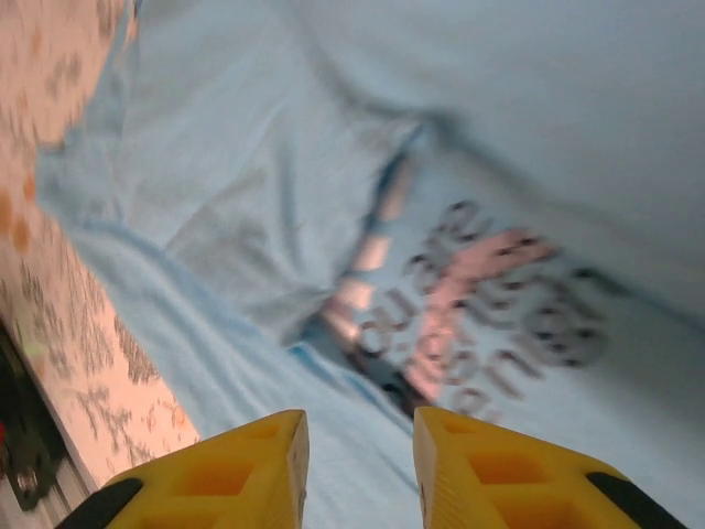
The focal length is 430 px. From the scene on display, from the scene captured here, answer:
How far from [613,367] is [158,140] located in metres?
0.233

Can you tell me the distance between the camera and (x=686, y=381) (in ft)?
0.364

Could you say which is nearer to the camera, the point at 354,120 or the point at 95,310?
the point at 354,120

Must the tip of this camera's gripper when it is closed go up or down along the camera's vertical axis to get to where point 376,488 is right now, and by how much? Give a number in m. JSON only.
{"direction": "down", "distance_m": 0.049}

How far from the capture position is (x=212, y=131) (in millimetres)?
209

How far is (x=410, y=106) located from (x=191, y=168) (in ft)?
0.401

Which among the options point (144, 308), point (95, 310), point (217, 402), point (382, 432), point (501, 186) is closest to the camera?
point (501, 186)

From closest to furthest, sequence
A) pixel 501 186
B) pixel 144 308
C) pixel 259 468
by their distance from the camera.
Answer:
1. pixel 259 468
2. pixel 501 186
3. pixel 144 308

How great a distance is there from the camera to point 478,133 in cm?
13.9

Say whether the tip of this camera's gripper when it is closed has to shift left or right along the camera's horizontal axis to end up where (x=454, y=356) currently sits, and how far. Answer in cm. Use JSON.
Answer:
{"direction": "right", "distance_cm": 3.2}

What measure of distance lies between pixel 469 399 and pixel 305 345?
70 millimetres

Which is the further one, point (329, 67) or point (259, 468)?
point (329, 67)

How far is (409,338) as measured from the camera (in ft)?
0.503

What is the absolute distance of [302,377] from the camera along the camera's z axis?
18.0 centimetres

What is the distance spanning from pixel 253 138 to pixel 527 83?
117mm

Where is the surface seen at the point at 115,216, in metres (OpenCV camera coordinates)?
(-0.145, -0.029, 0.256)

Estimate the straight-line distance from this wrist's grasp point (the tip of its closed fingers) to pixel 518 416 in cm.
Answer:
6.5

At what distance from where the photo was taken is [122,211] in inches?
9.92

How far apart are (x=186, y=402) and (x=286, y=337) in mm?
81

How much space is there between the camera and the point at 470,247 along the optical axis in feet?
0.463

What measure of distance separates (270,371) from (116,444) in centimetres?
14.5

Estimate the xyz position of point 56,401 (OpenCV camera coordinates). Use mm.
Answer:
(-212, 98, 302)

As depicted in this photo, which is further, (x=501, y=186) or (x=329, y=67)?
(x=329, y=67)

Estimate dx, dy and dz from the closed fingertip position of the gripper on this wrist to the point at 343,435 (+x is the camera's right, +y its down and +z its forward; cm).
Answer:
(-0.6, 3.2, 7.5)

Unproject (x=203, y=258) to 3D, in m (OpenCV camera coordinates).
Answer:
(-0.076, -0.003, 0.213)

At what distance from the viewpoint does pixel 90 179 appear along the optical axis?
0.272 m

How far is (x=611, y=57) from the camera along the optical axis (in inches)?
4.68
